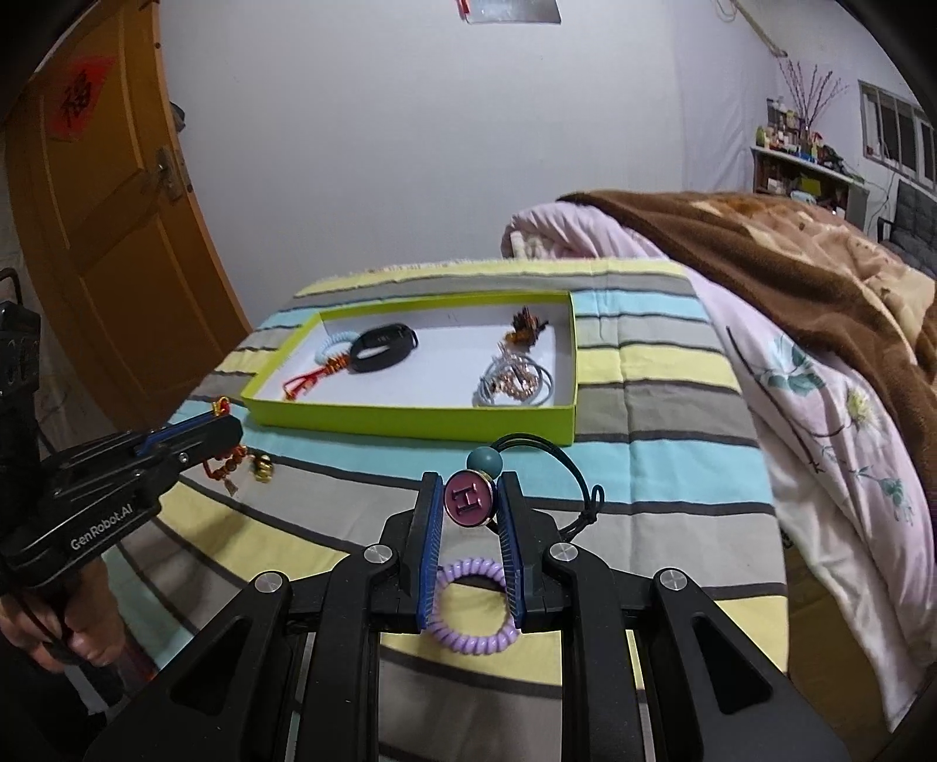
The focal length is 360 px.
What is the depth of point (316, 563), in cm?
18.7
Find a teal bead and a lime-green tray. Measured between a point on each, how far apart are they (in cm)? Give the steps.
Teal bead: pixel (483, 459), depth ≈ 12.9 cm
Lime-green tray: pixel (554, 421), depth ≈ 21.0 cm
Offset across the image ≈ 4.7 cm
Depth offset = 21.0 − 12.9 = 8.1 cm
Straight-line distance = √(offset across the image² + depth offset²) = √(4.7² + 8.1²) = 9.4 cm
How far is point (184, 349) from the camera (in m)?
0.982
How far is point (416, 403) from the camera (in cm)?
28.0
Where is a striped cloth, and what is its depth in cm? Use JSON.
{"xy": [665, 435], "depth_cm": 20.7}
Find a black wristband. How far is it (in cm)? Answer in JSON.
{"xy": [398, 340], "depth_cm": 32.1}
